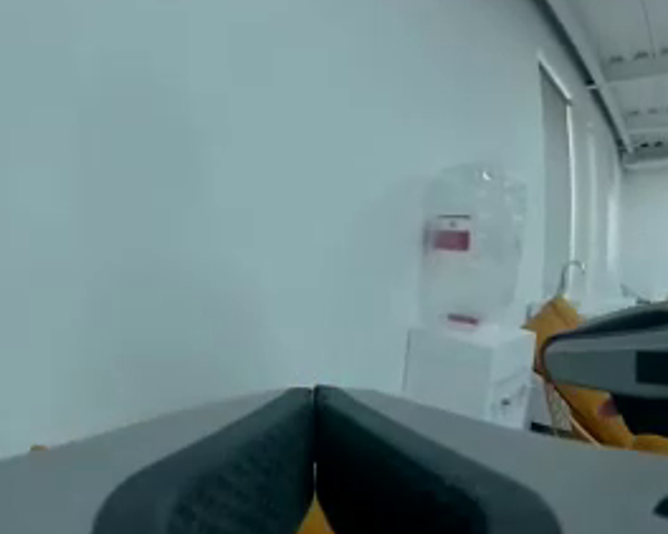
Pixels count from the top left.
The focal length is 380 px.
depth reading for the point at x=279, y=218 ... 80.9 centimetres
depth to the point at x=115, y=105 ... 54.5 centimetres
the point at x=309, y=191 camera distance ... 86.0 centimetres
